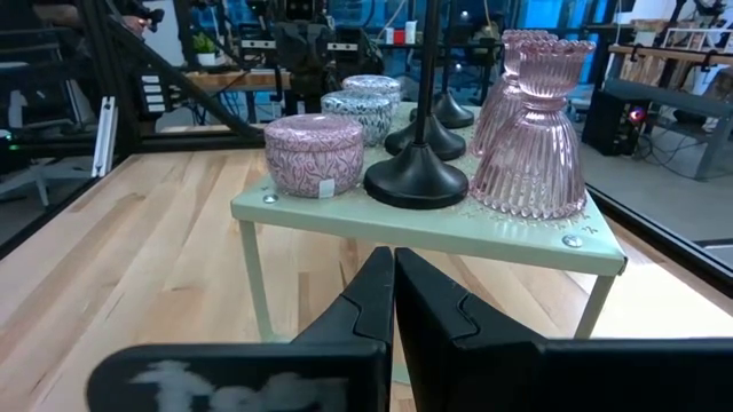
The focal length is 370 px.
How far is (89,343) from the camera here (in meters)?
0.30

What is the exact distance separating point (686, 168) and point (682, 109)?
1.465 ft

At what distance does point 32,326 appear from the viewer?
0.32 m

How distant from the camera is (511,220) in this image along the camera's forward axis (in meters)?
0.21

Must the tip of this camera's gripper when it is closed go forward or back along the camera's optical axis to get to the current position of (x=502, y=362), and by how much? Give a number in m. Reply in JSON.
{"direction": "back", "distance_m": 0.063}

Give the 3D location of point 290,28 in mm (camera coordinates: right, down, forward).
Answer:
(-101, -239, 499)

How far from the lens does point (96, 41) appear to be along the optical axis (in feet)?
1.98

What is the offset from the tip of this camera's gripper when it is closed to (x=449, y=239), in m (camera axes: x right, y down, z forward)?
(0.034, -0.001, 0.089)

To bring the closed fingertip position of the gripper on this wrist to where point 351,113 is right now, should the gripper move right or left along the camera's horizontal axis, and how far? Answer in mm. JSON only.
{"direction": "left", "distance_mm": 22}

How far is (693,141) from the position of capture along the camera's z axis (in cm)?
296.7

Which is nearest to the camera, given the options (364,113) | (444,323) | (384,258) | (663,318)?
(444,323)

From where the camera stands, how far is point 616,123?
2.99 meters

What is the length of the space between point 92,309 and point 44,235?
0.604ft

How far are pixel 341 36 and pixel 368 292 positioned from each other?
1.824ft

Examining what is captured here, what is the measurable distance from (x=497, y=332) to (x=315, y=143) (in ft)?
0.55

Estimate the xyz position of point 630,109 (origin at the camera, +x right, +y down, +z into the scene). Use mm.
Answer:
(2101, -769, 2942)

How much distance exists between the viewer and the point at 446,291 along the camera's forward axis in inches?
3.07

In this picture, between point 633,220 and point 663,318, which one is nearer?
point 663,318

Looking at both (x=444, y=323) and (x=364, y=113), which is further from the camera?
(x=364, y=113)

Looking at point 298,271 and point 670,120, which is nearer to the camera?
point 298,271

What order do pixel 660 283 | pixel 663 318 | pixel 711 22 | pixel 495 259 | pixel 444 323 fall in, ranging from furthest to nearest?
pixel 711 22 > pixel 660 283 > pixel 663 318 > pixel 495 259 > pixel 444 323

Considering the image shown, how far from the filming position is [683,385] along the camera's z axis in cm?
3.7

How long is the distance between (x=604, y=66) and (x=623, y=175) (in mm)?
1413

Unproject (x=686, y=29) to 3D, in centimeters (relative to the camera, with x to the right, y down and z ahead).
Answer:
(245.9, -135.7, 284.3)

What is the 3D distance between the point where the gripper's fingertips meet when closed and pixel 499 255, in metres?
0.10

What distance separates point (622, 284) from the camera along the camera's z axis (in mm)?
370

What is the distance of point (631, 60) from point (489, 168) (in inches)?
156.97
